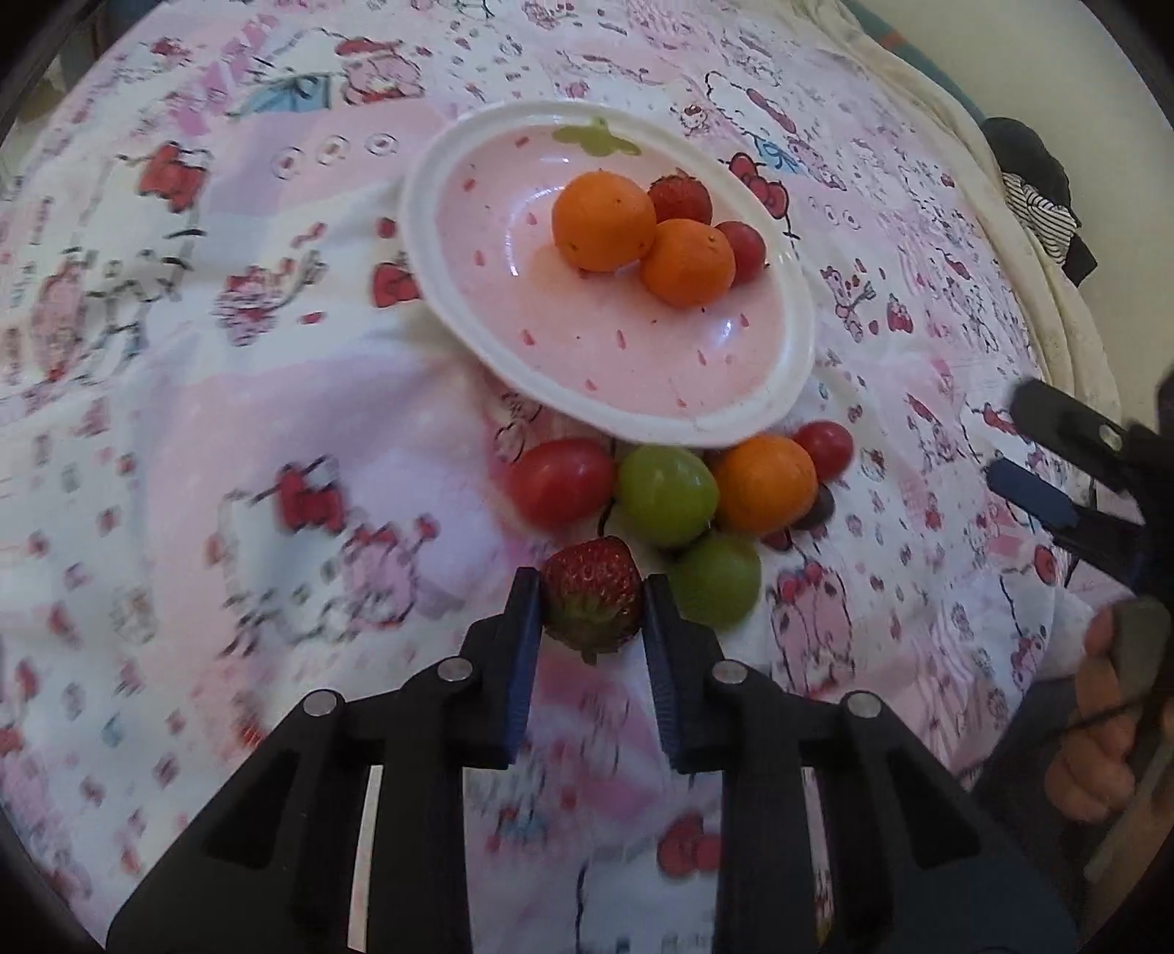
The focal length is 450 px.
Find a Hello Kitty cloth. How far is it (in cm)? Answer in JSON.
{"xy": [254, 461], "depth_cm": 10.5}
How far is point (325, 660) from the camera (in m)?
0.11
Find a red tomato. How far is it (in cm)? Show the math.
Location: (560, 481)
Edge pixels: (514, 505), (610, 457)
Apparent size = √((610 - 514)² + (505 - 457)²) = 107 px
Real size ≈ 3.3 cm
Depth = focal length · real size / apparent size = 450 · 3.3 / 107 = 13.9 cm
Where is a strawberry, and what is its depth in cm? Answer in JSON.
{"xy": [588, 581], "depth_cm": 11.4}
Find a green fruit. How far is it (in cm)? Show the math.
Location: (666, 492)
Edge pixels: (640, 447), (693, 538)
Apparent size = √((693 - 640)² + (538 - 447)²) = 105 px
Real size ≈ 3.2 cm
Depth = focal length · real size / apparent size = 450 · 3.2 / 105 = 13.7 cm
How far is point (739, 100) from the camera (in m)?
0.27
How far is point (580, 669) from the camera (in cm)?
12.8
